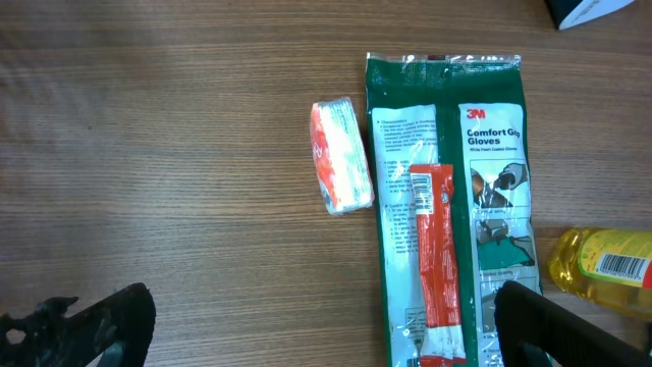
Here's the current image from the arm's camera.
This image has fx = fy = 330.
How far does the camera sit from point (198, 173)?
251 millimetres
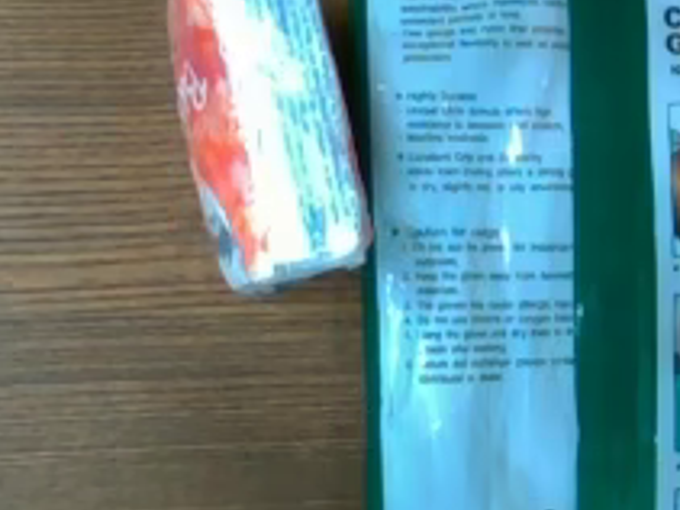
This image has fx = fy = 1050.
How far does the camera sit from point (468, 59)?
262 millimetres
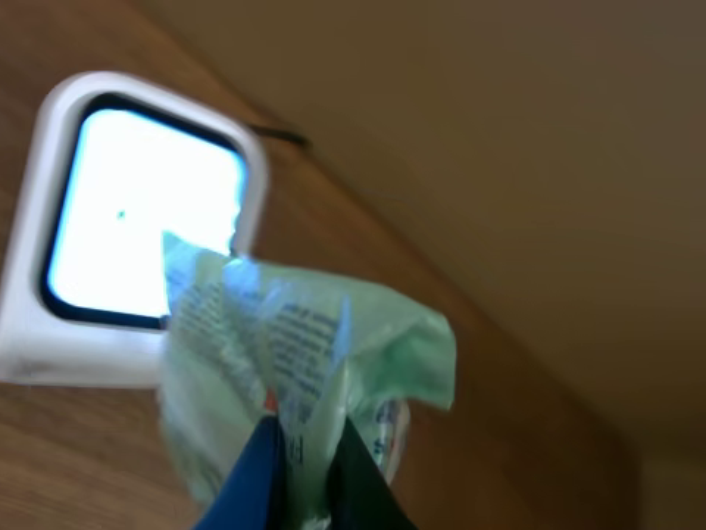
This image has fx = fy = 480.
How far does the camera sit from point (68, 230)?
156 millimetres
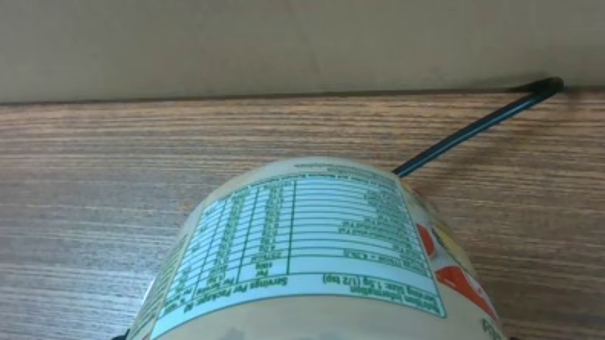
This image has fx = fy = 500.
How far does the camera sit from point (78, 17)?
211 millimetres
